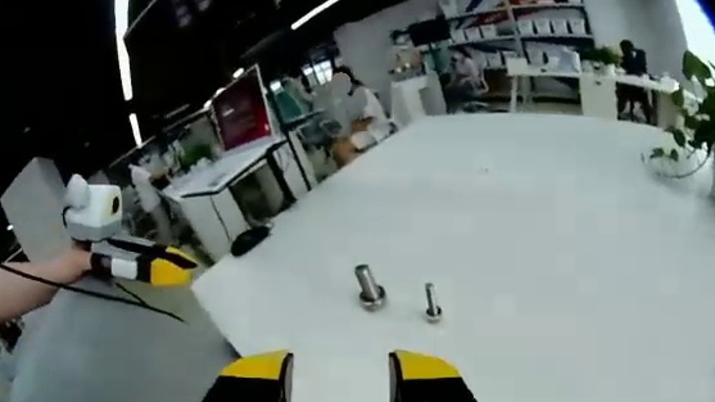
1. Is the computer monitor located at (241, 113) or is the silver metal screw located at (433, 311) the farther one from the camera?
That would be the computer monitor.
